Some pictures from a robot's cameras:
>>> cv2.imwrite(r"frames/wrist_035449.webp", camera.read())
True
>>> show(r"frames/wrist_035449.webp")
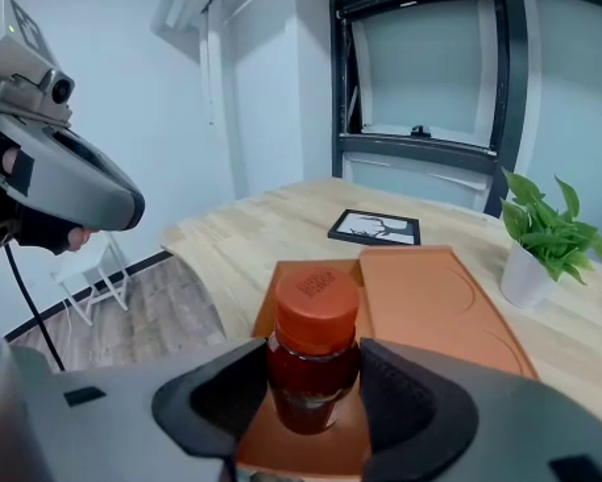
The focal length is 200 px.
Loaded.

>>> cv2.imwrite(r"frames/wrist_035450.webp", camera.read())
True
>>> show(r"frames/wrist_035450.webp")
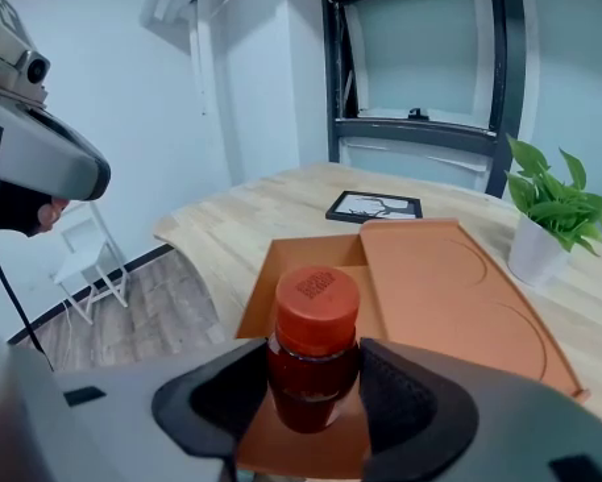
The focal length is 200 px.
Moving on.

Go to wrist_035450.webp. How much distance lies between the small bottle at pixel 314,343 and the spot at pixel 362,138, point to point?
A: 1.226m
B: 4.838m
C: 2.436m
A
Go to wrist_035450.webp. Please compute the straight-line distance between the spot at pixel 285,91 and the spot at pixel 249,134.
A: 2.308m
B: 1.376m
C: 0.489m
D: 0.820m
C
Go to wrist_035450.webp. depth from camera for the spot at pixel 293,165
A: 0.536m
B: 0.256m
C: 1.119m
C
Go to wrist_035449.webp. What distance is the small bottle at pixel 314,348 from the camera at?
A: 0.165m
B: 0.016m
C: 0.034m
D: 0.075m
D
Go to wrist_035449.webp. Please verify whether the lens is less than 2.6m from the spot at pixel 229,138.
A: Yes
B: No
A
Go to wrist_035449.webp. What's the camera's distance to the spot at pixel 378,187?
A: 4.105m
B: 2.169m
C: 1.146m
C
